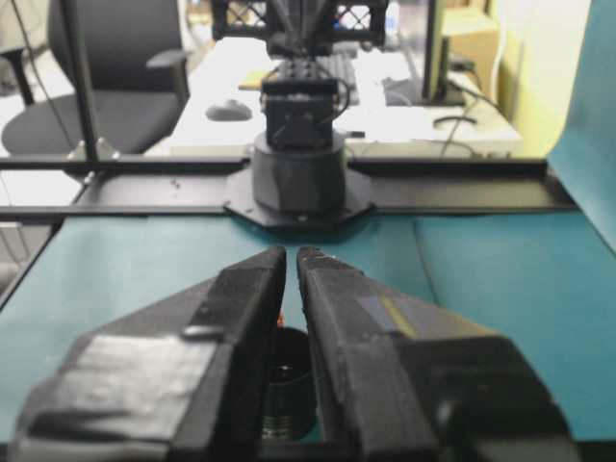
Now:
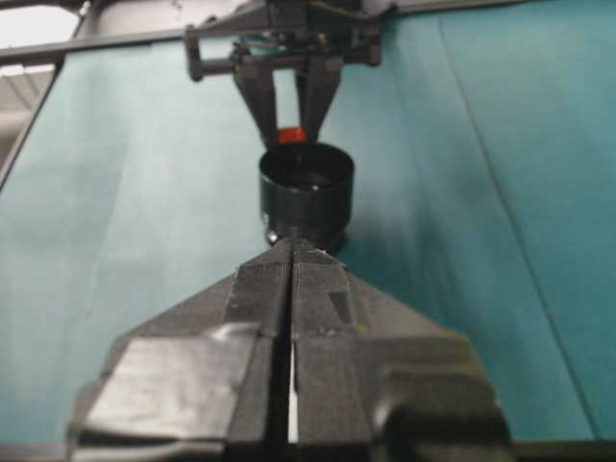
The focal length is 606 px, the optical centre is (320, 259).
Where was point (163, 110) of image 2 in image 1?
[151, 278]
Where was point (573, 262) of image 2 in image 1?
out of view
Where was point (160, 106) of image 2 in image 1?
[149, 274]
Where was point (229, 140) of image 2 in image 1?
hidden
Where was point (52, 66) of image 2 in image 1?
[49, 227]
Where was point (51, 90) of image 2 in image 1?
[47, 246]
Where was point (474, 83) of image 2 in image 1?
[443, 280]
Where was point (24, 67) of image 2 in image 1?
[22, 226]
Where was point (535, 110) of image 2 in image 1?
[498, 309]
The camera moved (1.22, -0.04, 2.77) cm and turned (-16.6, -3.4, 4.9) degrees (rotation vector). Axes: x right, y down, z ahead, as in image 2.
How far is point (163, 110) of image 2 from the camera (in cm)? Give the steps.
Same point in image 1: (151, 278)
Lens distortion: small
With the camera's turn undone = (151, 278) rotated by (16.6, 3.4, -4.9) degrees = (180, 113)
Parallax in x = 180 - 163 = 17 px
Pixels from centre = 180 - 320 = -140 px
Depth = (focal length * move right - pixels from centre * move ahead) / parallax = (606 * 1.22 - (-140) * 2.77) / 17 = (739.32 - (-387.8)) / 17 = 1127.12 / 17 = 66.3 cm
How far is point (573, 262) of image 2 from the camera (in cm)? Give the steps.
Same point in image 1: out of view, so can't triangulate
Depth ≈ 45.1 cm
